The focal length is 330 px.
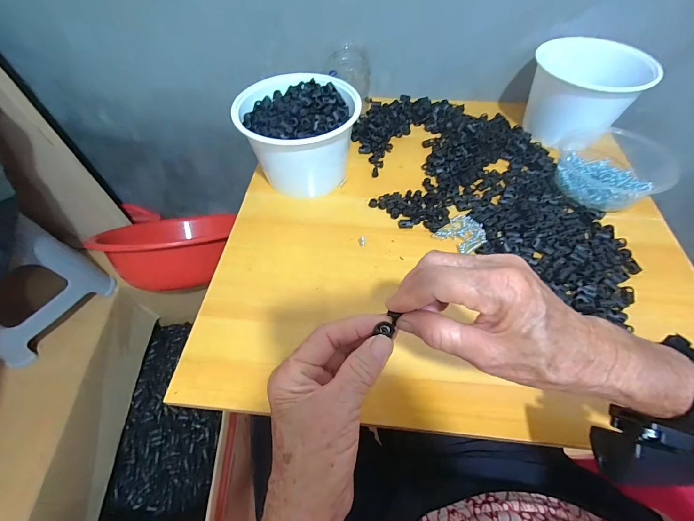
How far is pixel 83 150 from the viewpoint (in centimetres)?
82.7

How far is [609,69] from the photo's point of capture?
1.582ft

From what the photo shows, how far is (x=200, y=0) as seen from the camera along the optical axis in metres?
0.592

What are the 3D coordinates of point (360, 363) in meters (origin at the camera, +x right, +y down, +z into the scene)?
(0.009, 0.066, 0.213)

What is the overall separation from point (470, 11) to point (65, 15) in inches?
28.93

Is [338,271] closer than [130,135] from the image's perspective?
Yes

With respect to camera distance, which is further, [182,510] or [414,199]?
[182,510]

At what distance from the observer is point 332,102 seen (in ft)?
1.513

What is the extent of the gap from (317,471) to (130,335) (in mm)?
732

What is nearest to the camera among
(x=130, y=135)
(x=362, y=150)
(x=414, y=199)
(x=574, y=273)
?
(x=574, y=273)

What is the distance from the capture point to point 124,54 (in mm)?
650

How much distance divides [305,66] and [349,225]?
0.429 m

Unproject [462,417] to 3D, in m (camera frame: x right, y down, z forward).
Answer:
(0.113, 0.153, 0.323)

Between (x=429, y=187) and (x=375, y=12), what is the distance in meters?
0.406

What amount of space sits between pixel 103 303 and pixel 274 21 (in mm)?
862

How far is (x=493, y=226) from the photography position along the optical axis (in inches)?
17.53

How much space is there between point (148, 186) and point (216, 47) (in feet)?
1.552

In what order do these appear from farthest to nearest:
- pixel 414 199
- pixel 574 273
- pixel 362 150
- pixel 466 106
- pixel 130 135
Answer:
1. pixel 130 135
2. pixel 466 106
3. pixel 362 150
4. pixel 414 199
5. pixel 574 273

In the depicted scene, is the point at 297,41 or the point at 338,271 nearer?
the point at 338,271

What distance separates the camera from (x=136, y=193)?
960 millimetres

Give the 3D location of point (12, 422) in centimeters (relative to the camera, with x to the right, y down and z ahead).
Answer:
(-80.1, 38.8, 79.0)

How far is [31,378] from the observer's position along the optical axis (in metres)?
0.842

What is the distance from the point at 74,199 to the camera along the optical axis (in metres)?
0.841
